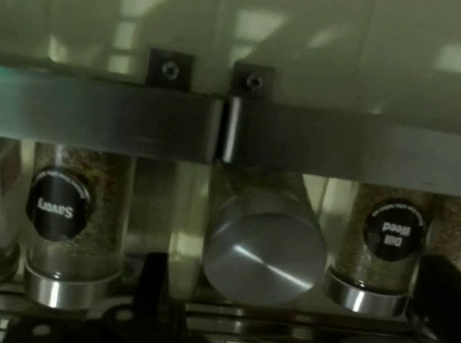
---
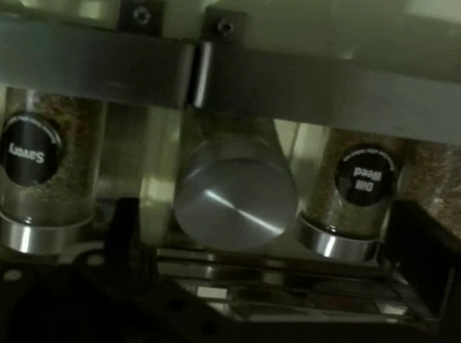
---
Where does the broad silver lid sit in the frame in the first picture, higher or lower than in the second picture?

lower

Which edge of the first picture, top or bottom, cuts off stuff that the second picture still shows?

bottom

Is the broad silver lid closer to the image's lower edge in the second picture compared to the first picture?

no

